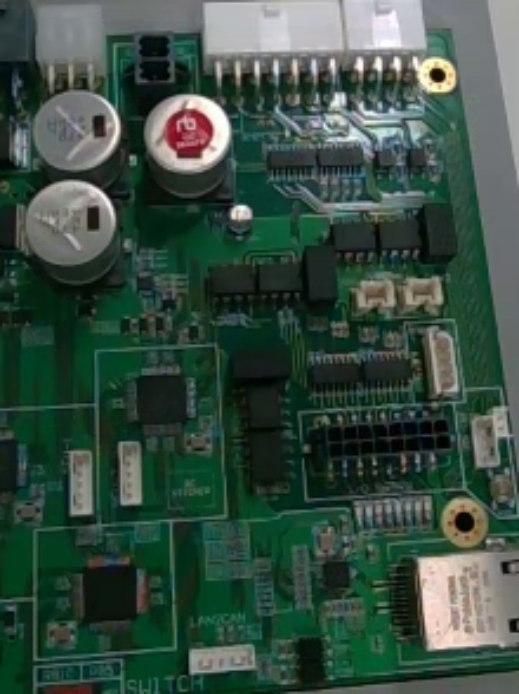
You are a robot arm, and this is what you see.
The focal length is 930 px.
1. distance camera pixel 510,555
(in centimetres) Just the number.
17.7
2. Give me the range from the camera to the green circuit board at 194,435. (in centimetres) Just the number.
19.0
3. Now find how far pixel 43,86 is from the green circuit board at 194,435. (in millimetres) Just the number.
83
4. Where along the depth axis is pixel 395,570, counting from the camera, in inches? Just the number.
7.4
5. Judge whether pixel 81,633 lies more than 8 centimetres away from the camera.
Yep
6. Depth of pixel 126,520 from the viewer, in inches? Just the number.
7.3
